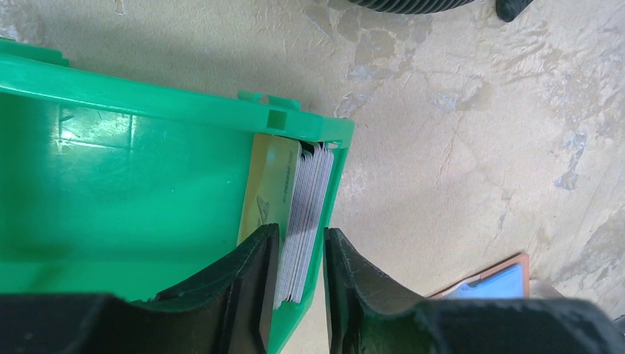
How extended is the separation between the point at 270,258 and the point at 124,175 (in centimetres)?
10.8

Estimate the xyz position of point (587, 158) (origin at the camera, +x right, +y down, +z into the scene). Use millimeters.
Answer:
(261, -21, 303)

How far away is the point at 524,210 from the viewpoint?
29.5 centimetres

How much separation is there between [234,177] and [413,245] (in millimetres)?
157

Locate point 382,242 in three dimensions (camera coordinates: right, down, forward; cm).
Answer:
(5.1, 4.9, 25.0)

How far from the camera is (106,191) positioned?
0.173 meters

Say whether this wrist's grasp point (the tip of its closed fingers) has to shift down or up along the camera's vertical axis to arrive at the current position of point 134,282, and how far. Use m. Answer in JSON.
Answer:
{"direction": "down", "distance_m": 0.036}

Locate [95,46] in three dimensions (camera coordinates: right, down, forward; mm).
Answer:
(-109, -65, 154)

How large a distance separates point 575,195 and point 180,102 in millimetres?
371

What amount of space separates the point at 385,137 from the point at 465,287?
6.75 inches

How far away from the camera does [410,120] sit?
225 millimetres

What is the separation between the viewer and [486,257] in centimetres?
29.7

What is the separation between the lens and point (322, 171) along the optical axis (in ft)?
0.491

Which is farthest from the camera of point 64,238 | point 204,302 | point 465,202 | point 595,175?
point 595,175

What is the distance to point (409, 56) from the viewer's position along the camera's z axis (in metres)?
0.210

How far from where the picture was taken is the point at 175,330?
0.045 meters

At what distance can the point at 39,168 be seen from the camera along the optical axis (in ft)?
0.524

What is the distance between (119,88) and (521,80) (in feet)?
0.895

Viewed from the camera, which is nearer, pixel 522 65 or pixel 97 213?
pixel 97 213

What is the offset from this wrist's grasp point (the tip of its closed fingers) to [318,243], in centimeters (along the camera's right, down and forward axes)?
(0.9, 1.0, 2.0)

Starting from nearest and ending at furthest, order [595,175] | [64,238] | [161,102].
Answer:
1. [161,102]
2. [64,238]
3. [595,175]

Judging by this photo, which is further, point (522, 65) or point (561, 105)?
point (561, 105)

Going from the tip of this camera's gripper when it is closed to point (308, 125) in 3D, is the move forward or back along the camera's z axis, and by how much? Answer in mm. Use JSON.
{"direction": "back", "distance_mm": 21}

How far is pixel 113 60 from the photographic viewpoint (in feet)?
0.517

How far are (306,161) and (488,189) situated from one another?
198 mm

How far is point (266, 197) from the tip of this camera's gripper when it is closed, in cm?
2.8

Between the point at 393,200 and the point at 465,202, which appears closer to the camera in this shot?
the point at 393,200
